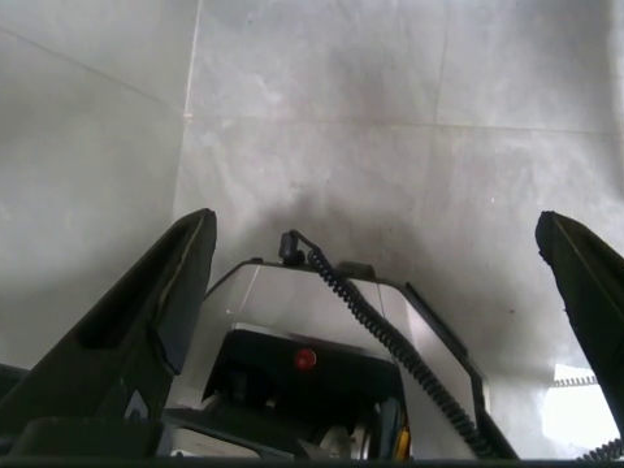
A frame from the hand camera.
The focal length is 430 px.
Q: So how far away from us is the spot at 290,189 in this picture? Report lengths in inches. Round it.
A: 34 in
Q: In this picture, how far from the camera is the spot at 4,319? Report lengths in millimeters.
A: 702 mm
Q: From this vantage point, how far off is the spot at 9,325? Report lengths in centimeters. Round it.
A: 71 cm
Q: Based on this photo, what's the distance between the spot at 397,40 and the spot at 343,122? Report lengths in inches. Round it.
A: 7 in
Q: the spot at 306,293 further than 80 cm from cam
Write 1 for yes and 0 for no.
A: 0
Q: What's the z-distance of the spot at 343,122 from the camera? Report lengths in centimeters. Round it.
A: 82 cm
